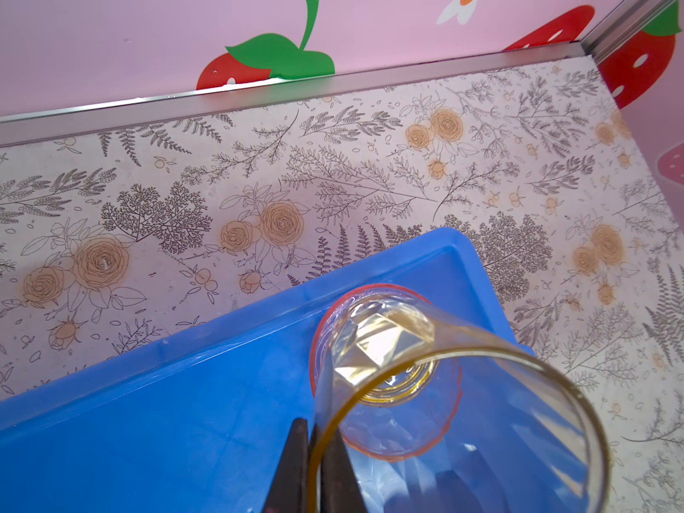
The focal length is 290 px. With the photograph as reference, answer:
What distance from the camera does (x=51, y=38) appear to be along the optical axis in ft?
0.657

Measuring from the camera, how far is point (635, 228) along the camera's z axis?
1.218 ft

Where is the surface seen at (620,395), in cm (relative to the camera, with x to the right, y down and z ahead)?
(27.5, 13.0, 30.9)

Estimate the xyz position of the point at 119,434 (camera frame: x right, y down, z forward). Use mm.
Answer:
(-156, 116, 181)

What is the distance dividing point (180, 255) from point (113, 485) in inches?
6.16

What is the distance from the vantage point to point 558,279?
0.324 m

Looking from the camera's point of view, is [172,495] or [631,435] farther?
[631,435]

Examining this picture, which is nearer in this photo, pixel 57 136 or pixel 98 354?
pixel 98 354

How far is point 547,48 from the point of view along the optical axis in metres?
0.433

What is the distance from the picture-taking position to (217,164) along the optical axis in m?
0.256

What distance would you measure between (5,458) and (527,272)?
45.1 centimetres

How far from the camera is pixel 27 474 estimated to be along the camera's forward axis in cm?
16.2

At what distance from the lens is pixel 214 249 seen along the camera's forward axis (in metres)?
0.237

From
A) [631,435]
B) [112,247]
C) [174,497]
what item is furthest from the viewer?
[631,435]

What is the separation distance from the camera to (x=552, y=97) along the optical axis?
0.391 metres

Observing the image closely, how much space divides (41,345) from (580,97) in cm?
61.4

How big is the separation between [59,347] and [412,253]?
0.257 m
